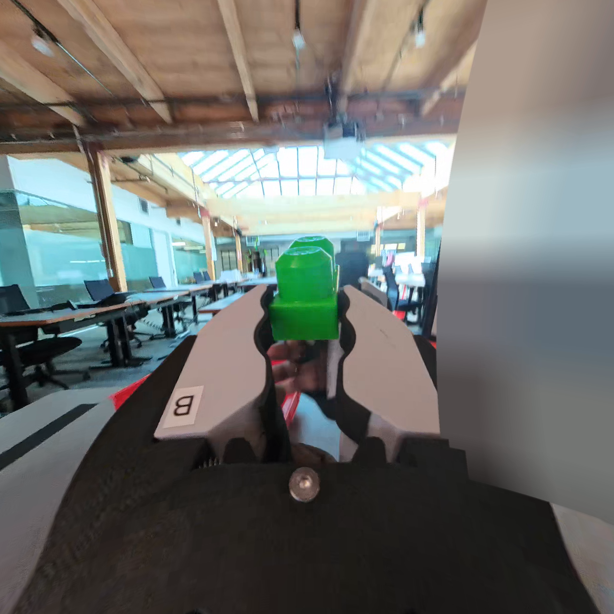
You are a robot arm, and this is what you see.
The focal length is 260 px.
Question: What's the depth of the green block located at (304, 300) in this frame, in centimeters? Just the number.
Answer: 12.2

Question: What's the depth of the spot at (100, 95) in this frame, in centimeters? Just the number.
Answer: 350.0

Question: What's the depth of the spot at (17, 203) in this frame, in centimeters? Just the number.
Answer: 408.1

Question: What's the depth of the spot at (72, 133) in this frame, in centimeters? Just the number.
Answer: 379.5

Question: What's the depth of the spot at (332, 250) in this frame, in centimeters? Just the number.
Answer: 13.8

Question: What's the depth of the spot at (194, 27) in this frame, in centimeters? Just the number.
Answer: 259.3

